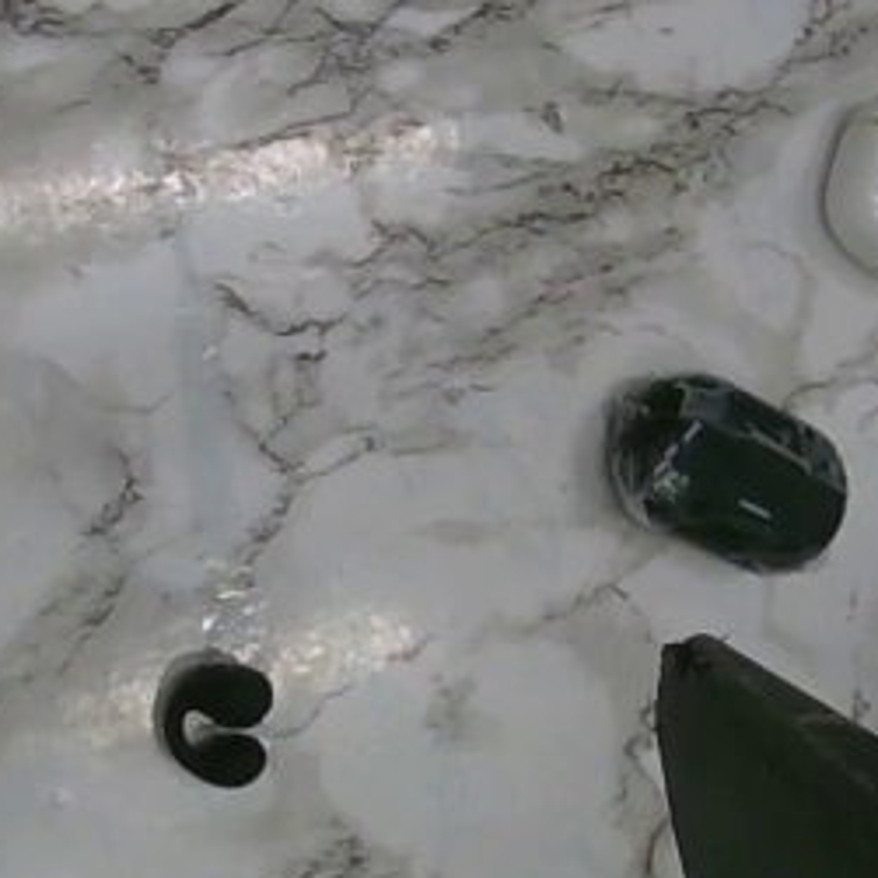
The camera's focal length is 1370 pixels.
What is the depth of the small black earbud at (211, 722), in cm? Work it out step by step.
True span ≈ 2.8 cm
Edge pixels: (204, 781), (219, 656)
Apparent span = sqrt((219 - 204)^2 + (781 - 656)^2) = 126 px
Depth = focal length * true span / apparent span = 1370 * 2.8 / 126 = 30.4 cm
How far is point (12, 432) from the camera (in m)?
0.28
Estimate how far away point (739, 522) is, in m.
0.33
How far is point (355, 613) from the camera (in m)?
0.31
